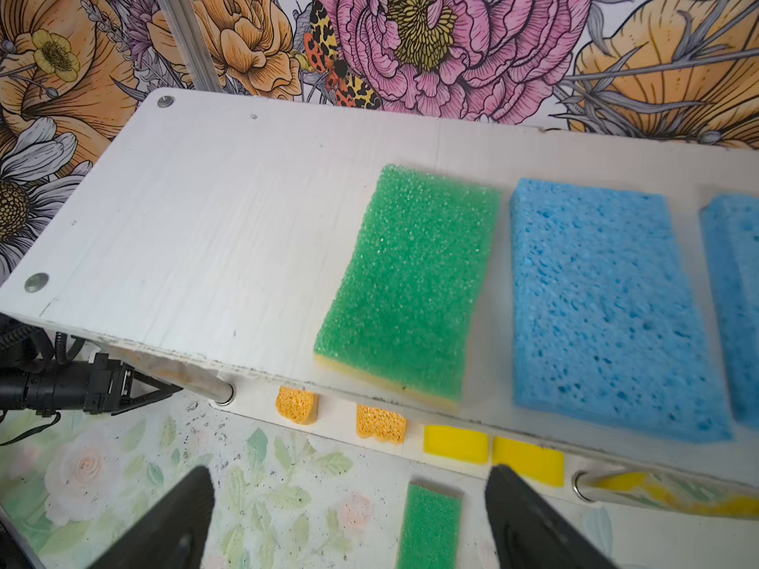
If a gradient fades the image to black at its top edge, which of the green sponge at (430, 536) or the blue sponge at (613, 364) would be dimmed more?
the blue sponge

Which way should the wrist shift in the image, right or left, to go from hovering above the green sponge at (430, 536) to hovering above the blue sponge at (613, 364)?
right

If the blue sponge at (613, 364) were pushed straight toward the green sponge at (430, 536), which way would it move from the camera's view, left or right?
left

